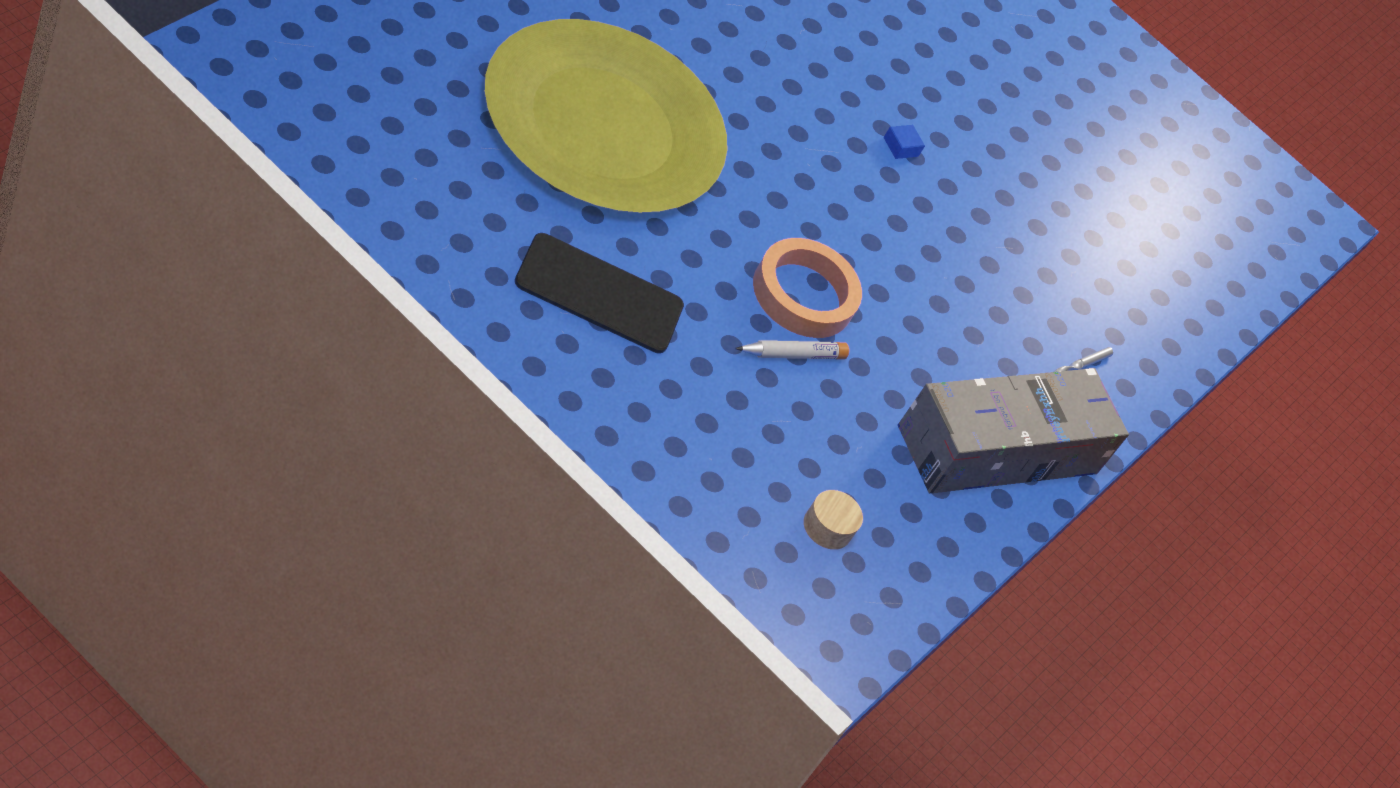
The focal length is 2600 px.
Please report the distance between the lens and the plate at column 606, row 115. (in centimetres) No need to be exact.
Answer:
256 cm
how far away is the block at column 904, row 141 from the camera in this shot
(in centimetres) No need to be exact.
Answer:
268 cm
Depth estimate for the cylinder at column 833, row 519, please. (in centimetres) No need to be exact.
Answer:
233 cm
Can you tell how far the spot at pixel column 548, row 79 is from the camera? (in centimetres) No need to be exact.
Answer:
257 cm
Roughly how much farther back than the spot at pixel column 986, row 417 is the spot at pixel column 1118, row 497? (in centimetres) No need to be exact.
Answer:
107 cm
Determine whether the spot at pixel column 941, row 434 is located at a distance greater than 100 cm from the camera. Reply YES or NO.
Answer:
YES
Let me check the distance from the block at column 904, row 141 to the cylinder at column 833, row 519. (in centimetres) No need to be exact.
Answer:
52 cm
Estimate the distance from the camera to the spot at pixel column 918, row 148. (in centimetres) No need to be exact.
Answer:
268 cm
